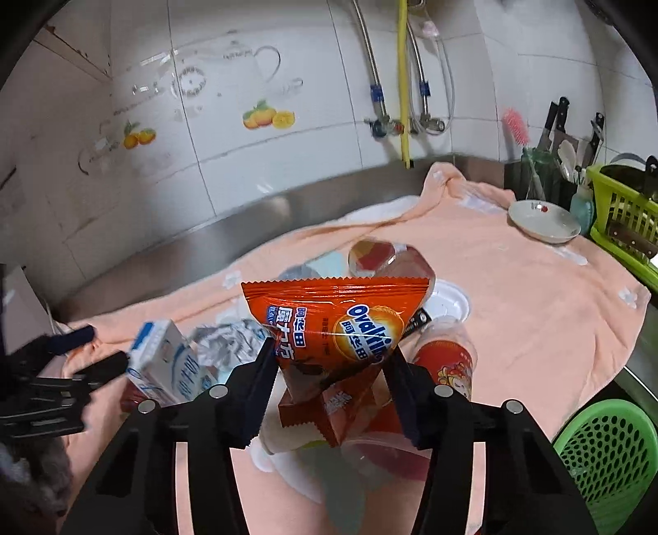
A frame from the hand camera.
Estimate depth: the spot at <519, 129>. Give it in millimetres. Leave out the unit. 396
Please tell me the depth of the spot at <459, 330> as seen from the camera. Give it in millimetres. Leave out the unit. 215
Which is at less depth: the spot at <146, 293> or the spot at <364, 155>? spot at <146, 293>
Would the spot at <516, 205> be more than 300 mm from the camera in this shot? yes
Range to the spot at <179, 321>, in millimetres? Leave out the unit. 375
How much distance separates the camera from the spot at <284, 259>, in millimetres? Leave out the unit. 450
